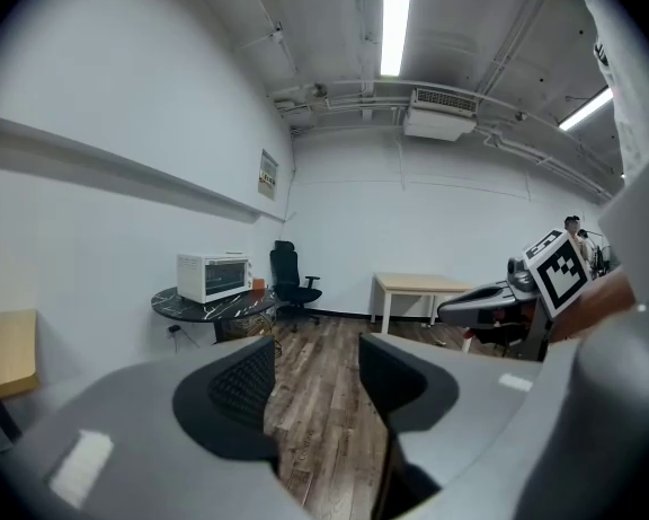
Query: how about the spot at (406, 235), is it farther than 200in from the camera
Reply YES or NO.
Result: NO
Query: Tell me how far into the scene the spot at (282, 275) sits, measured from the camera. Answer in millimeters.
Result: Close to 2323mm.
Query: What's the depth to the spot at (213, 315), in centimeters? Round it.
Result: That's 69cm.
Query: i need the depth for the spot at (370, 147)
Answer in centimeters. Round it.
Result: Its depth is about 236cm.
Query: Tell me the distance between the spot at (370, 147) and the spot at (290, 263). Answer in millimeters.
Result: approx 2240mm
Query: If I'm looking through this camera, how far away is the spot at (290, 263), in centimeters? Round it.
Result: Somewhere near 249cm.
